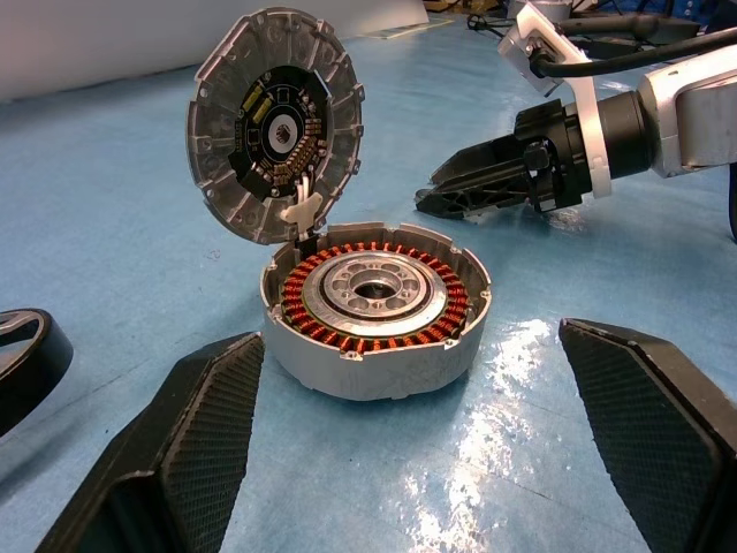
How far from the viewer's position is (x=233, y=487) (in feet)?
0.275

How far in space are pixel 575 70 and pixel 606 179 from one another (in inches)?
2.42

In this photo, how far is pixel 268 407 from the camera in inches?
6.76

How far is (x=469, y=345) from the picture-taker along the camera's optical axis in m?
0.163

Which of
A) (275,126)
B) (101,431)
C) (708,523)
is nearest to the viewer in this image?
(708,523)

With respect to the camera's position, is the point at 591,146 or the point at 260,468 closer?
the point at 260,468

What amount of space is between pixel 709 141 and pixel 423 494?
0.714 ft

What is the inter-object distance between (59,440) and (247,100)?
0.138 meters

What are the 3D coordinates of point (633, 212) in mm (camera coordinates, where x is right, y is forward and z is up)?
(184, 314, 51)

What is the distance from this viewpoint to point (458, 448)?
0.527 feet

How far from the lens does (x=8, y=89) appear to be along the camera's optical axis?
45.6cm

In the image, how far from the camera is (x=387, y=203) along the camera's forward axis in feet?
1.007

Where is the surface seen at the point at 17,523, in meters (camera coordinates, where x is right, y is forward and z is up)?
(-0.107, 0.136, -0.072)

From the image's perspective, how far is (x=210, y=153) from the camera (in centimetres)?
15.6

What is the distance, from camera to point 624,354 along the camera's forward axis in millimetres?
80

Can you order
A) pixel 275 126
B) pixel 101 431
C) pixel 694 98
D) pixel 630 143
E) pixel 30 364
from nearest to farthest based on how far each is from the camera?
1. pixel 30 364
2. pixel 101 431
3. pixel 275 126
4. pixel 694 98
5. pixel 630 143

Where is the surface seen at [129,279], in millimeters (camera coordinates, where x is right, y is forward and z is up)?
(-124, 231, 3)

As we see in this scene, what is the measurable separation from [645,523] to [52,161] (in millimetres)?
423

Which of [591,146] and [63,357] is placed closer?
[63,357]

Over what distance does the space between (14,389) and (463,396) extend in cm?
15.1

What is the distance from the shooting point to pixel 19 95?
0.465 metres

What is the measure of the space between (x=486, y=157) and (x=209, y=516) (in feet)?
0.863

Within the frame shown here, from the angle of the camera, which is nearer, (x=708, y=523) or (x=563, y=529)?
(x=708, y=523)
